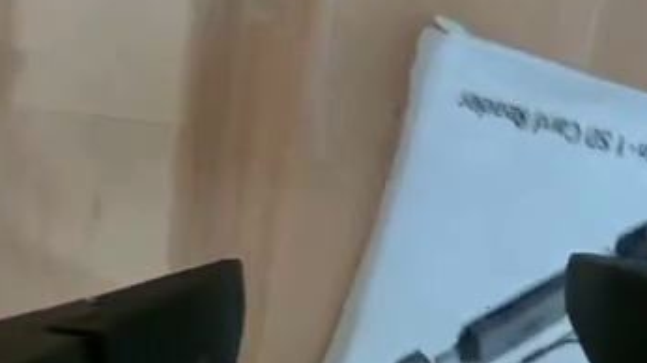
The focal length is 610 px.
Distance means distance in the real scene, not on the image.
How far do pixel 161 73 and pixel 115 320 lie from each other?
87mm

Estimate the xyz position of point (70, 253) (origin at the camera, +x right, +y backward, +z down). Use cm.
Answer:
(-6.3, -15.4, 1.8)

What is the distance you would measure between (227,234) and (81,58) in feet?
0.177

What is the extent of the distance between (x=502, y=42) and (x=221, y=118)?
0.229 feet

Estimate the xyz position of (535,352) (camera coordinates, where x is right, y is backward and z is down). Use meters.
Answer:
(0.060, -0.170, 0.049)

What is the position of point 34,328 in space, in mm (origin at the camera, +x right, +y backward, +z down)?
(-29, -62, 15)

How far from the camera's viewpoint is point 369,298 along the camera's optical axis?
160mm

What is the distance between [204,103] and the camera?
0.470 ft

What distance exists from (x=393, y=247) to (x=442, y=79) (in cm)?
4.5

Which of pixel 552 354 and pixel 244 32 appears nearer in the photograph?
pixel 244 32

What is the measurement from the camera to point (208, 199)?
15.2 centimetres

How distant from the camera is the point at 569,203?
6.06 inches

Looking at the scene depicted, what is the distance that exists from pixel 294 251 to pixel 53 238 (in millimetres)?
60

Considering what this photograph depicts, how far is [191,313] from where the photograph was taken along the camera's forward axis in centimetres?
8.0

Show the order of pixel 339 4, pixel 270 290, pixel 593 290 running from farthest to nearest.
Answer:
pixel 270 290 > pixel 339 4 > pixel 593 290

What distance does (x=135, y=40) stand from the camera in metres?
0.137

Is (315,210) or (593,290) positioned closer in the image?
(593,290)

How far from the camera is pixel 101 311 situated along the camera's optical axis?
6.9cm

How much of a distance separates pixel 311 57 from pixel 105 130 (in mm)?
51

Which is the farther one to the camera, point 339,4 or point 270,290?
point 270,290

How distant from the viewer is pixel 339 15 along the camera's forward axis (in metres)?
0.139

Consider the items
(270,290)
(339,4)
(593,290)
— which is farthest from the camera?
(270,290)

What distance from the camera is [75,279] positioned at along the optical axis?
6.13 inches
